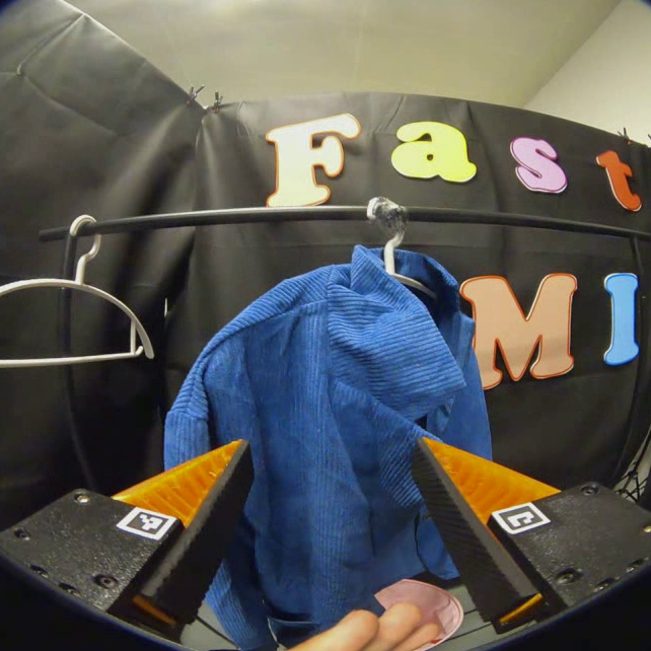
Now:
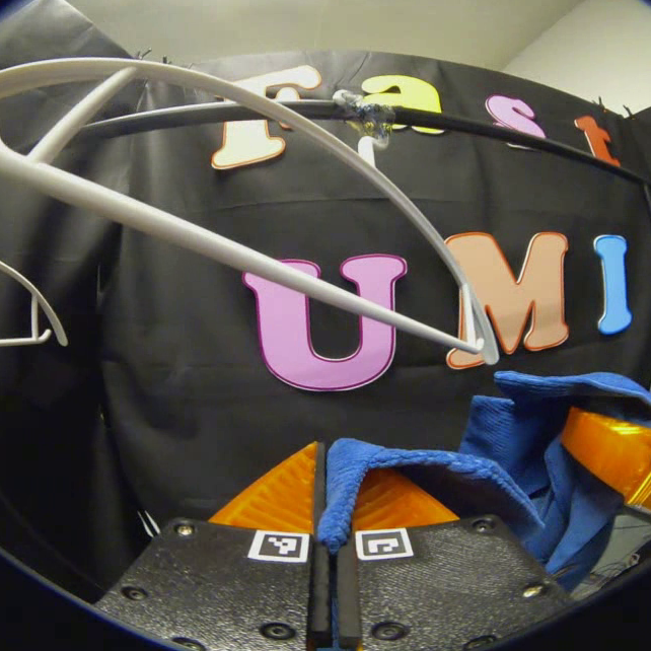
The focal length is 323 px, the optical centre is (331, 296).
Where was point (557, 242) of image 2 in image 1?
[567, 282]
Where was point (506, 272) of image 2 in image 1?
[516, 310]
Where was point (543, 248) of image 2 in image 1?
[552, 288]
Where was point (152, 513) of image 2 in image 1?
hidden
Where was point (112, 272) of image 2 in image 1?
[179, 295]
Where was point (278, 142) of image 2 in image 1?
[323, 190]
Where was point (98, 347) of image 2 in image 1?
[164, 357]
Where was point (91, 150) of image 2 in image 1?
[160, 188]
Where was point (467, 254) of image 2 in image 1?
[481, 295]
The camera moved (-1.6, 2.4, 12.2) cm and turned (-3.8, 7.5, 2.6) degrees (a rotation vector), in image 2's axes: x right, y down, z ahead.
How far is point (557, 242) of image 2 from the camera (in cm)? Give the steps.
Same point in image 1: (567, 282)
Lens distortion: too large to triangulate
Depth ≈ 59.5 cm
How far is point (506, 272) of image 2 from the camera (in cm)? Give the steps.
Same point in image 1: (516, 310)
Lens distortion: too large to triangulate
Depth ≈ 58.7 cm
